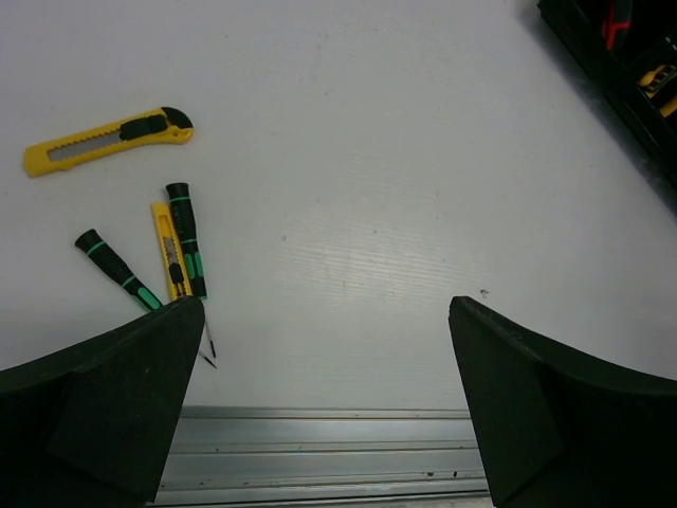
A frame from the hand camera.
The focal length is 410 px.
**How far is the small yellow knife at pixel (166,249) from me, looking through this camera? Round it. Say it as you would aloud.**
Thirty-three centimetres

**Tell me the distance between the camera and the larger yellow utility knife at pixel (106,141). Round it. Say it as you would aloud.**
Thirty-two centimetres

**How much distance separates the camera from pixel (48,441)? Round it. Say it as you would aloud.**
Seven centimetres

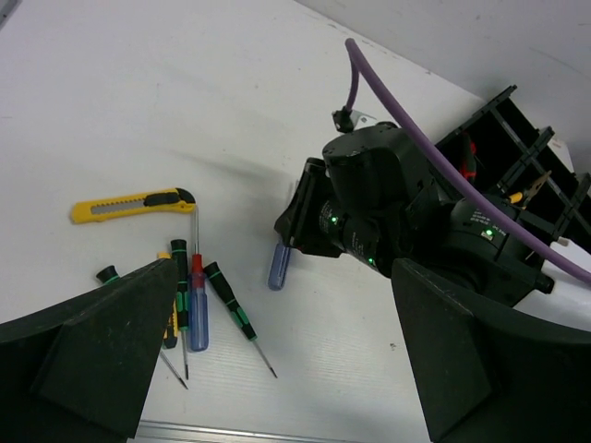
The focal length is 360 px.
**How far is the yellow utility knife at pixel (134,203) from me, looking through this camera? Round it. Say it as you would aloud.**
Thirty-nine centimetres

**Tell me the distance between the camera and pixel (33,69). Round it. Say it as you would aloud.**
Forty-one centimetres

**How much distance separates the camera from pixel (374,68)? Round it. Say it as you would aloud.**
Sixty-eight centimetres

